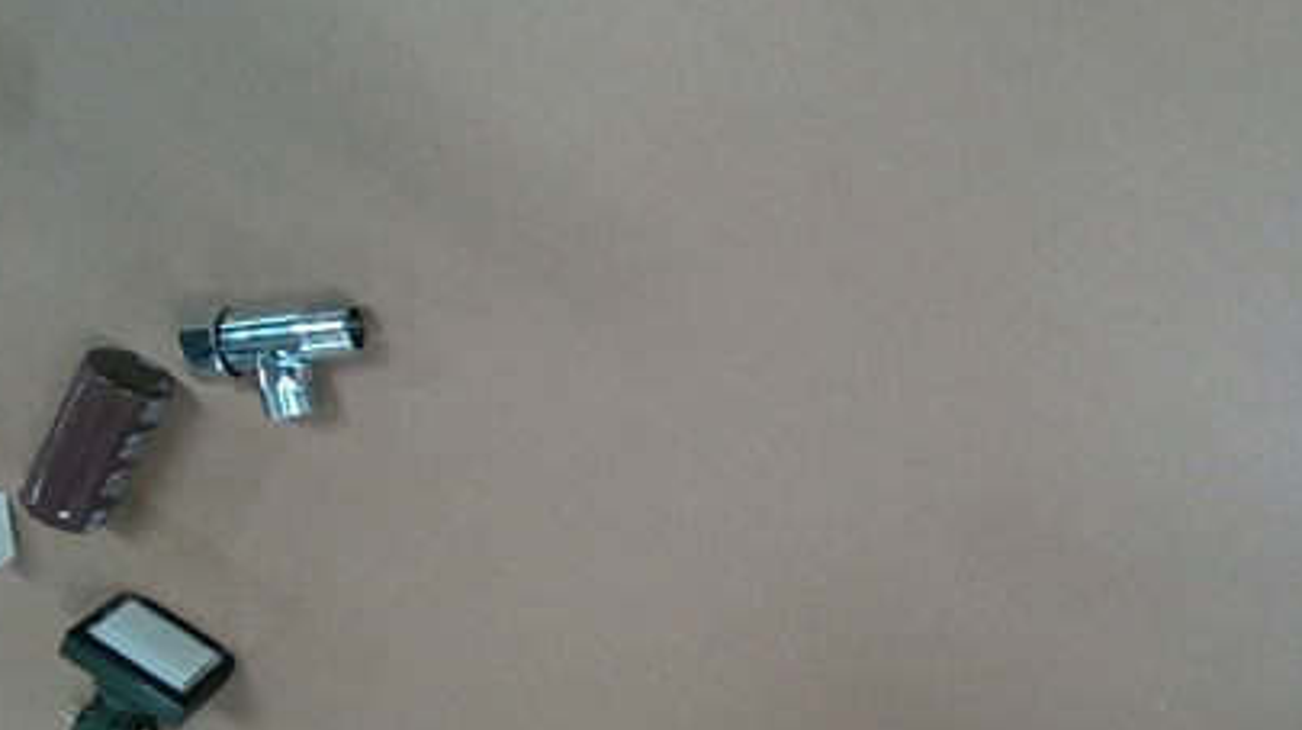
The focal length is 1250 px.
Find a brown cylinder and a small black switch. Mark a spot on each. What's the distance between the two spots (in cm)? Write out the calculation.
Brown cylinder: pixel (94, 435), depth ≈ 42.7 cm
Small black switch: pixel (143, 667), depth ≈ 44.0 cm
Gap in the image plane ≈ 8.2 cm
Depth gap = 44.0 - 42.7 = 1.3 cm
Total distance = sqrt(gap in the image plane^2 + depth gap^2) = sqrt(8.2^2 + 1.3^2) = 8.3 cm
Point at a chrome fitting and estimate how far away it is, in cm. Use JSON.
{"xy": [287, 348], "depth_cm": 41.8}
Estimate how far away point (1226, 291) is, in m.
0.405
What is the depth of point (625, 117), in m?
0.408
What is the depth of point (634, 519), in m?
0.441
